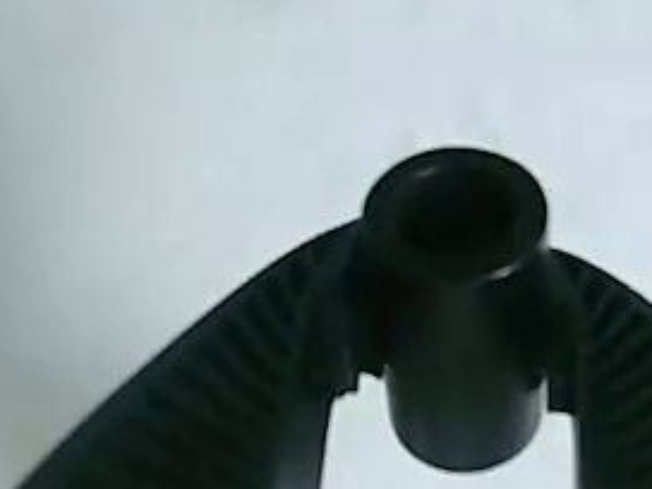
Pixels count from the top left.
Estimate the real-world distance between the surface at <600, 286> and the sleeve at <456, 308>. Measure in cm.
1.9
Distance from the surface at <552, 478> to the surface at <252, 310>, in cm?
16.4
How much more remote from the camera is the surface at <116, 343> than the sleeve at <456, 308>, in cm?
14.3
